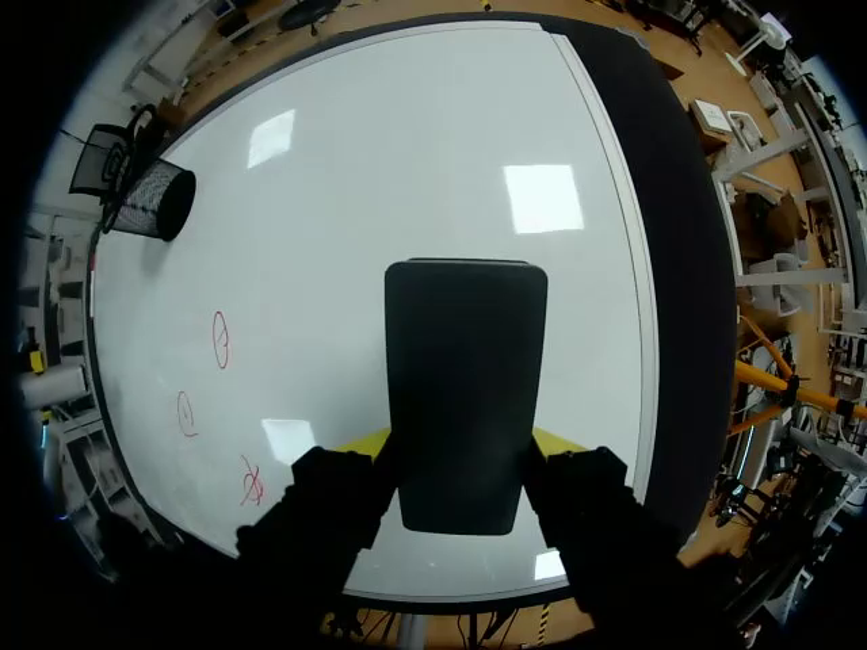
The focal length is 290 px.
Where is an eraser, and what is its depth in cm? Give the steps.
Location: (463, 393)
Edges: (389, 397), (537, 397)
Size in pixels = 537 − 389 = 148 px
Actual size ≈ 5.0 cm
Distance from the camera = focal length × actual size ÷ size in pixels = 290 × 5.0 ÷ 148 = 9.8 cm
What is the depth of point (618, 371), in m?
0.18
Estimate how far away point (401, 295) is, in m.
0.09
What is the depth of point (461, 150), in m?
0.17
